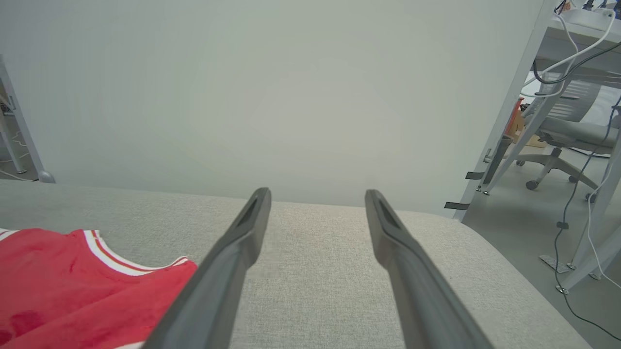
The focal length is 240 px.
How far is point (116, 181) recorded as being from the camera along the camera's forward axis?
2.122 ft

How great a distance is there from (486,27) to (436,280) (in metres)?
0.575

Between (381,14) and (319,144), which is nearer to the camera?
(381,14)

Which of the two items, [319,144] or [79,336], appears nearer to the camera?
[79,336]

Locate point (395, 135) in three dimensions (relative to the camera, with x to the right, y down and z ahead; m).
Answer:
(0.198, -0.089, 0.557)

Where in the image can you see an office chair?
[563,131]

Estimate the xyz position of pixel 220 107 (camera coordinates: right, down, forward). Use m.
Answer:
(-0.207, -0.152, 0.545)

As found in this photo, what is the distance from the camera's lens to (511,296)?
28.8cm

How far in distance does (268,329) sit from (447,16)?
57.4 centimetres

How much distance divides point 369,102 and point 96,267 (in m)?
0.520

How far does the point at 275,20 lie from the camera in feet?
1.511

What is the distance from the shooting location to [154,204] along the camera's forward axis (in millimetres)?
374

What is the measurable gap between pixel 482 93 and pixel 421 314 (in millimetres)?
600

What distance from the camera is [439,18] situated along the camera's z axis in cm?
44.3

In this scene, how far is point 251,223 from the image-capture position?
87 millimetres

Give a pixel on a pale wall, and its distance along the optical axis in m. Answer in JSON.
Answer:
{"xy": [291, 97], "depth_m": 0.527}

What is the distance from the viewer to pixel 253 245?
0.278ft

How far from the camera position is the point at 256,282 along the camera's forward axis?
25.4 cm

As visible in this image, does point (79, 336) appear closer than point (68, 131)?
Yes
